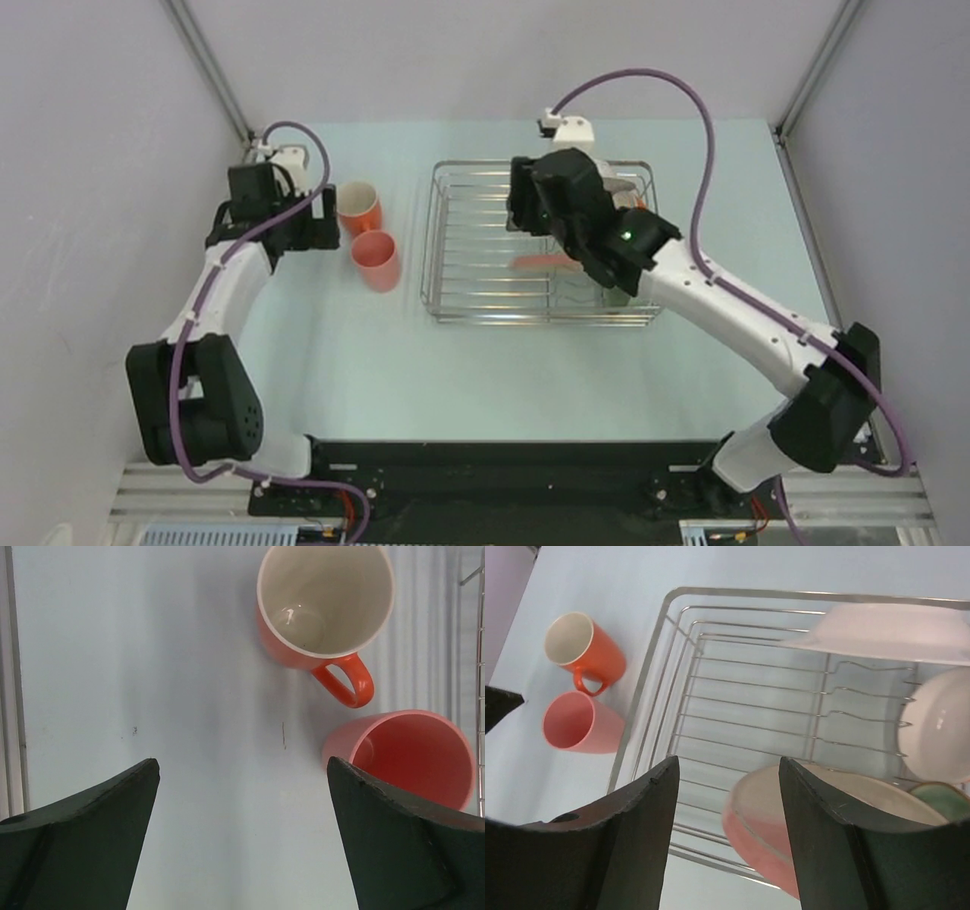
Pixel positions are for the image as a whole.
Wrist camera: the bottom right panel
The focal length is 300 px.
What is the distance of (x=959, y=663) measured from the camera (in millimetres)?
201

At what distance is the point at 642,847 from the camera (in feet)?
0.297

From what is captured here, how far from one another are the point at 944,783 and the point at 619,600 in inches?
21.62

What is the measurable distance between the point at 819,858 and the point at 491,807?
59.3cm

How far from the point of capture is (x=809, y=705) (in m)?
0.406

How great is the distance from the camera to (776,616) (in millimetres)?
446

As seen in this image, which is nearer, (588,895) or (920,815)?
(588,895)

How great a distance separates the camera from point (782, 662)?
0.429 meters

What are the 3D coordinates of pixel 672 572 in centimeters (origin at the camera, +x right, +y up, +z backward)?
(-10.2, 27.4, -51.4)

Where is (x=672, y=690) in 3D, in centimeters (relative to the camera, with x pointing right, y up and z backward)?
(-8.9, 5.9, -44.5)

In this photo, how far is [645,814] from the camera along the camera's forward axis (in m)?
0.095

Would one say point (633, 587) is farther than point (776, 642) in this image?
Yes

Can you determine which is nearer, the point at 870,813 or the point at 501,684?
the point at 870,813

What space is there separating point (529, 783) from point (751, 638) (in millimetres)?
426

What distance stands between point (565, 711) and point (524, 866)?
40.8 centimetres

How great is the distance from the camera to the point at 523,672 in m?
0.538

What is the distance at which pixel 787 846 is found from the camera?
0.206 m

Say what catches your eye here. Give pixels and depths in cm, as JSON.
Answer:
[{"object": "racked cream-and-pink plate", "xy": [753, 823], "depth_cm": 22.8}]
